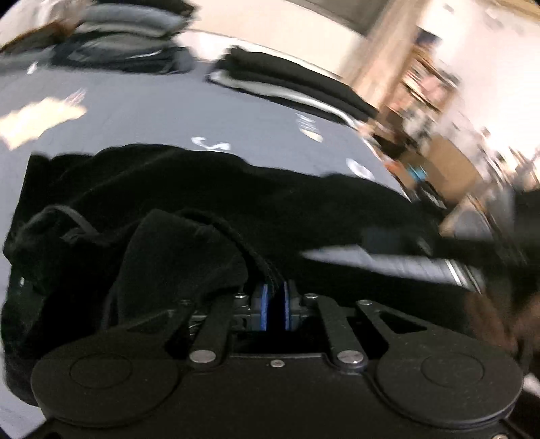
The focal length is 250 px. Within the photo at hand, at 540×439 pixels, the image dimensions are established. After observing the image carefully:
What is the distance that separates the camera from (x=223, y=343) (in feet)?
0.217

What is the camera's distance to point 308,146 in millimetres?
565

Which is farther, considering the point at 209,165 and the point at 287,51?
the point at 287,51

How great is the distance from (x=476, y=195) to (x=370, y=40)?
128.4 centimetres

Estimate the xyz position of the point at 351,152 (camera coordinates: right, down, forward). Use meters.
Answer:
(0.205, -0.190, 0.655)

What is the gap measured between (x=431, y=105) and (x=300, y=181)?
1.899 meters

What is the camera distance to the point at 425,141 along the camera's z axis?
1.634 meters

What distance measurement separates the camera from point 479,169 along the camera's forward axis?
1384 millimetres

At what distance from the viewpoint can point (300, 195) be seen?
1.230ft

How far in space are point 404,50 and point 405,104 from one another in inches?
17.45

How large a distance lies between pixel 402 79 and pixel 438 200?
919mm

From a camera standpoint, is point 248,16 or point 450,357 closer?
point 450,357

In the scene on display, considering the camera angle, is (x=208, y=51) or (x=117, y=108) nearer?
(x=117, y=108)

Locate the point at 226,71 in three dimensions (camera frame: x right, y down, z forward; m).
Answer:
(-0.140, -0.430, 0.624)

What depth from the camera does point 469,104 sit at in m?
1.382

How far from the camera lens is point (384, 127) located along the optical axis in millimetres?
1785

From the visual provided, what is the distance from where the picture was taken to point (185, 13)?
0.509 meters

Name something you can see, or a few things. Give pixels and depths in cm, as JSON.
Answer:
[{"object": "bookshelf", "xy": [429, 81], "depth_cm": 149.0}, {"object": "black garment", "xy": [236, 188], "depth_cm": 32.0}, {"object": "grey-blue quilt", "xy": [152, 111], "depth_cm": 44.0}]
